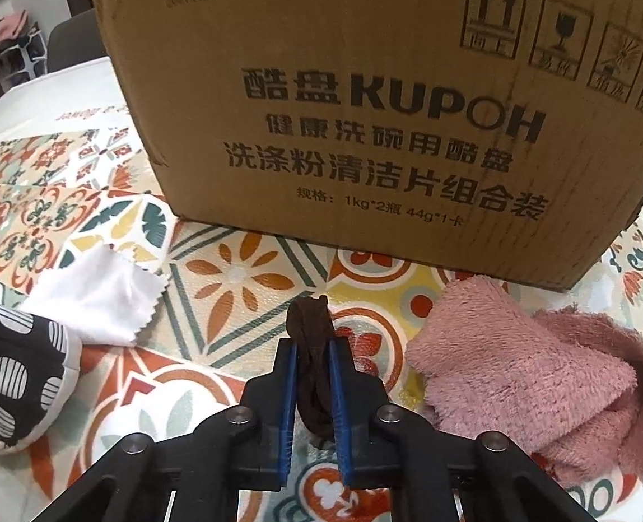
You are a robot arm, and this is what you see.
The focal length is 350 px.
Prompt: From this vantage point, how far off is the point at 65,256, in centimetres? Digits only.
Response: 18.4

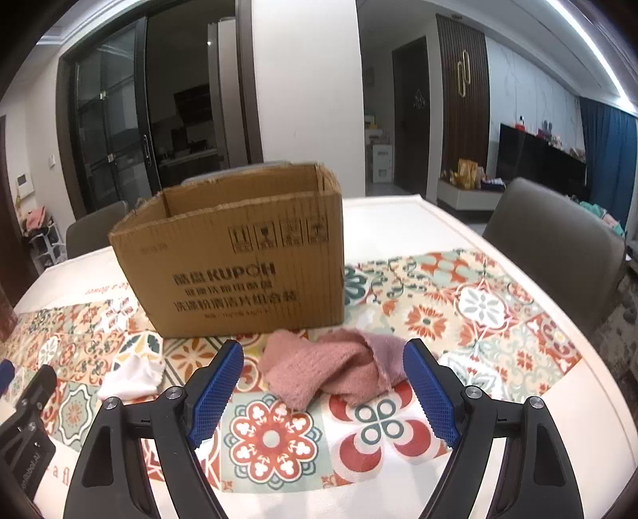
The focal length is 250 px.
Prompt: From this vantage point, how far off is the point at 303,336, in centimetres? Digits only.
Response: 26.4

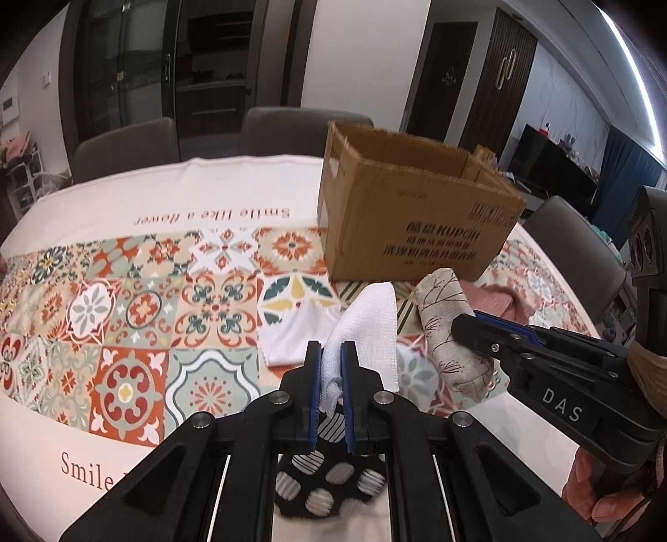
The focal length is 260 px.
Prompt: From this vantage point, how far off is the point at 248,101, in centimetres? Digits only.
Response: 123.0

